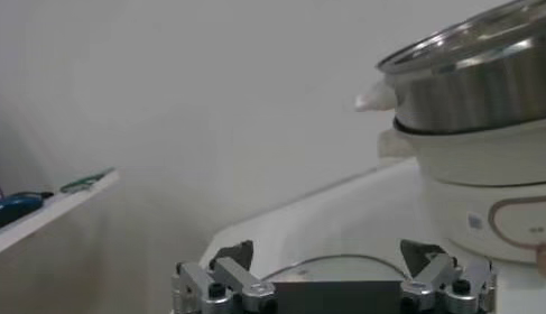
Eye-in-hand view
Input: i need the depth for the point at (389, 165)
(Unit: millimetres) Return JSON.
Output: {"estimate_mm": 739}
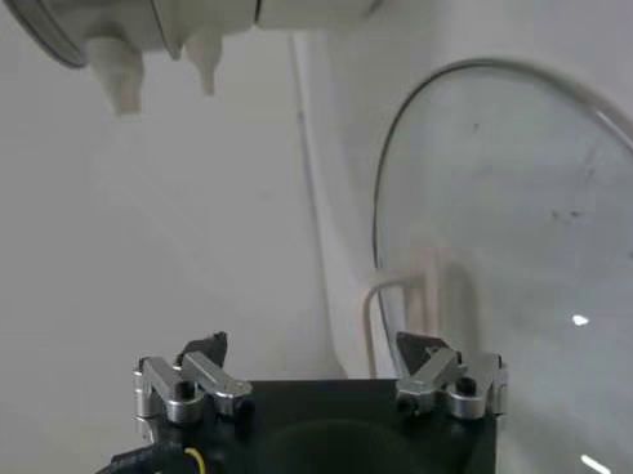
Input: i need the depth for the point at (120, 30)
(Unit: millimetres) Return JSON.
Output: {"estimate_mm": 241}
